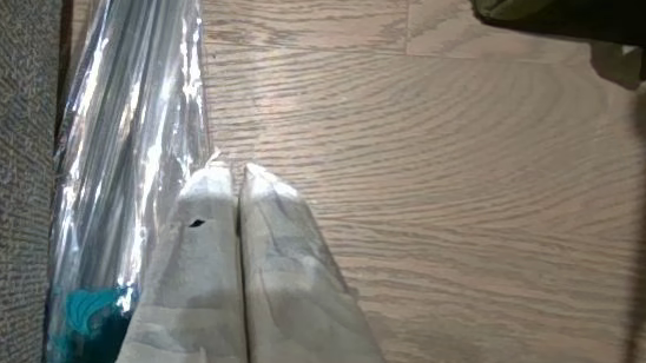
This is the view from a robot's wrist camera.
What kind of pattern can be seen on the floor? The floor has a wavy wood-grain pattern.
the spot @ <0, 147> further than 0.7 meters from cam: no
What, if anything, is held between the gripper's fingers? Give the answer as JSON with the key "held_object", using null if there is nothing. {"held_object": null}
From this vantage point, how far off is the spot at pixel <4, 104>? 0.321 meters
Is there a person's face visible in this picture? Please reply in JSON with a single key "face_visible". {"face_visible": false}
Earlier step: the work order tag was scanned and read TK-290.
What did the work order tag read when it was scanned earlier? The work order tag read TK-290.
